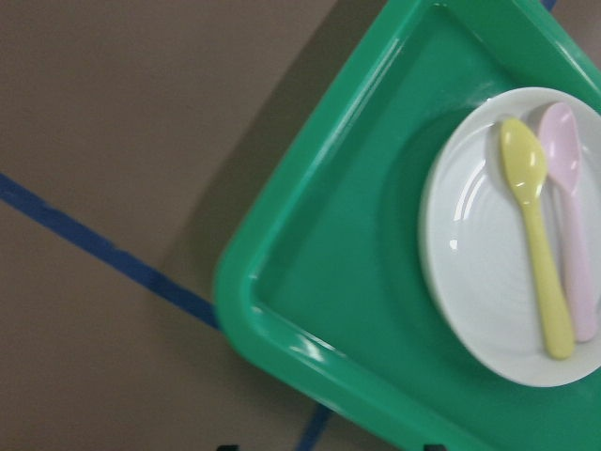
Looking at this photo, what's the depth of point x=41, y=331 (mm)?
196mm.

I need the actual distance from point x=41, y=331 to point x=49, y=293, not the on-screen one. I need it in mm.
17mm.

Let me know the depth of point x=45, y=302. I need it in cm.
19.6cm.

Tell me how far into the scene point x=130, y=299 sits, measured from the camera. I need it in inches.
8.2in.

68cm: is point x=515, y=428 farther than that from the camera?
No.

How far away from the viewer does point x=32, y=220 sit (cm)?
19.5cm.

